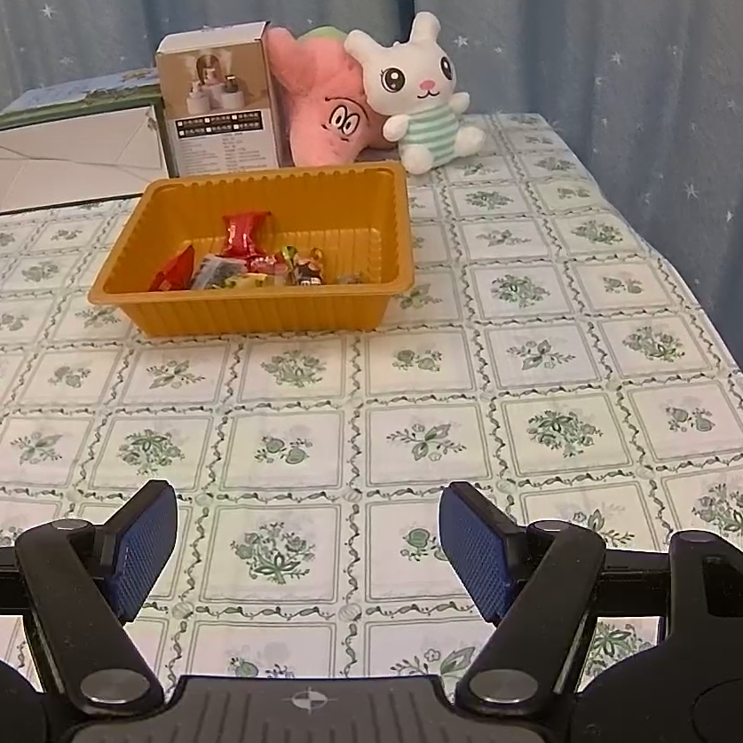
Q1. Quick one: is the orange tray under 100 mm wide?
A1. nope

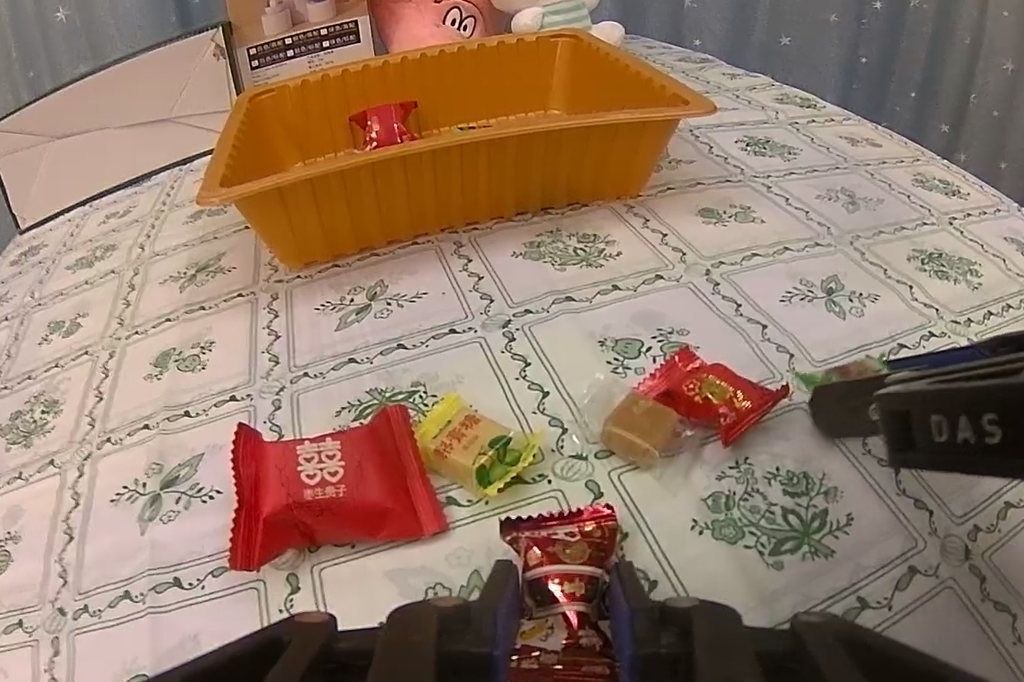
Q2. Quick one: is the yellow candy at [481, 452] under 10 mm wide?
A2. nope

